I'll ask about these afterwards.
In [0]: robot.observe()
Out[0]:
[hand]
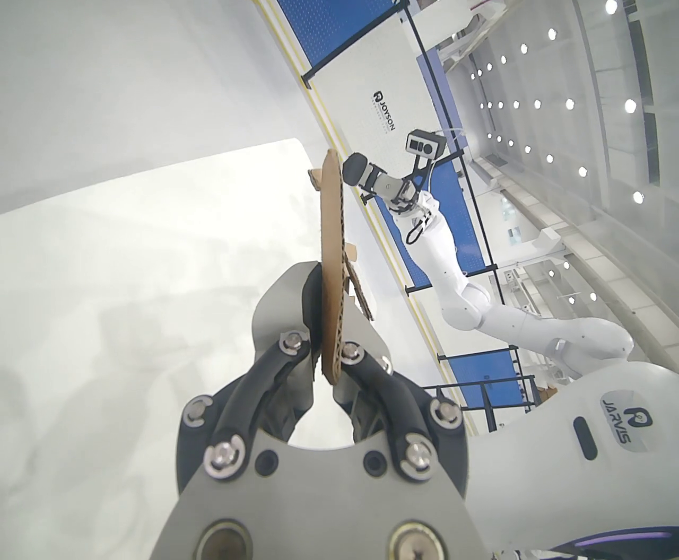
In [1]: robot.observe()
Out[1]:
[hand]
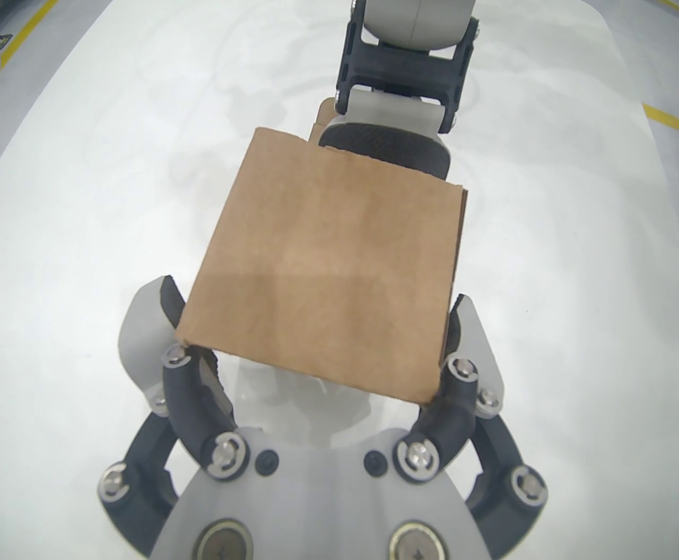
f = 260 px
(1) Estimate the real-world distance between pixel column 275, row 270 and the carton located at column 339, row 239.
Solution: 0.9 inches
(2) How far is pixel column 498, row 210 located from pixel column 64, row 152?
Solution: 13.0 inches
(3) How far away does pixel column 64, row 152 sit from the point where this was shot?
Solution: 6.8 inches
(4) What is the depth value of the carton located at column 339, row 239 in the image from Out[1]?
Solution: 3.3 inches
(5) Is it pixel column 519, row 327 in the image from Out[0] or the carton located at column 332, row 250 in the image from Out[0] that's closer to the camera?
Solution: the carton located at column 332, row 250 in the image from Out[0]
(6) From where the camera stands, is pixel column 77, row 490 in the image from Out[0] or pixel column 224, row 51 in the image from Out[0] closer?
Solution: pixel column 77, row 490 in the image from Out[0]
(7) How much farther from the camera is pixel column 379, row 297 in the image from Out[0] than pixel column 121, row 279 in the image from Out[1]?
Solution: 103.3 inches
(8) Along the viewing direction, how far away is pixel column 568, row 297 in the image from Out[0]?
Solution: 189.0 inches
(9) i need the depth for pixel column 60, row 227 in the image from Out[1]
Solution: 6.3 inches
